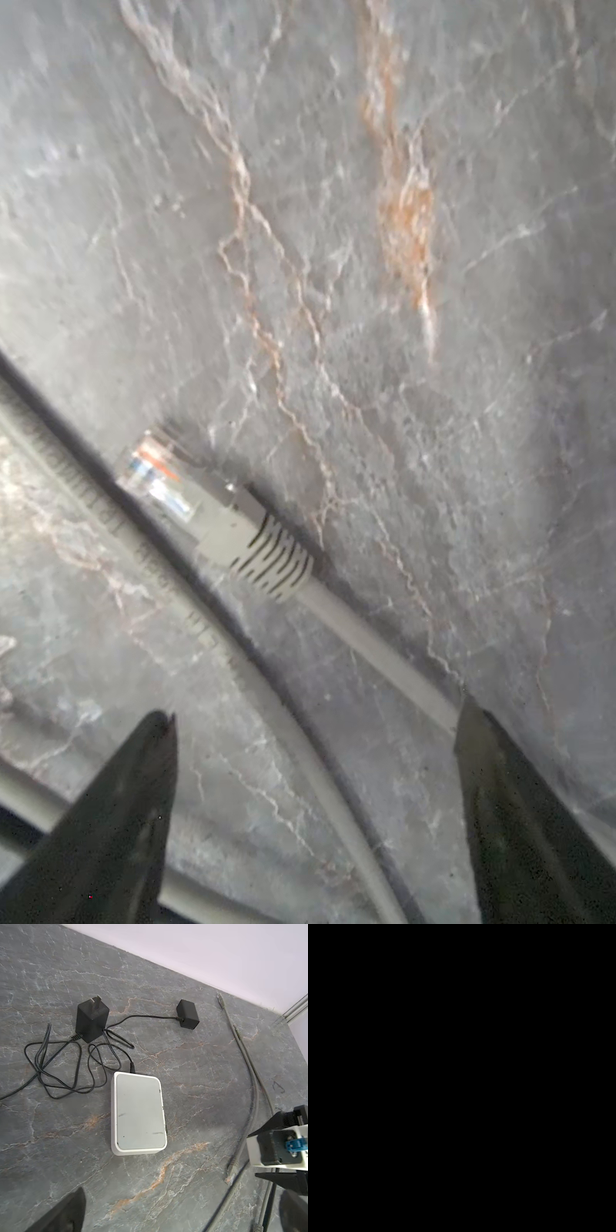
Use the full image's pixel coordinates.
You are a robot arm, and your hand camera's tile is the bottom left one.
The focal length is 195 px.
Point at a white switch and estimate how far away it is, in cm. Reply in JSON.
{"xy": [139, 1114], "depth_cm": 26.2}
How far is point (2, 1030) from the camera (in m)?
0.24
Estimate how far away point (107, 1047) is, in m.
0.31
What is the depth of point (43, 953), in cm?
31.8
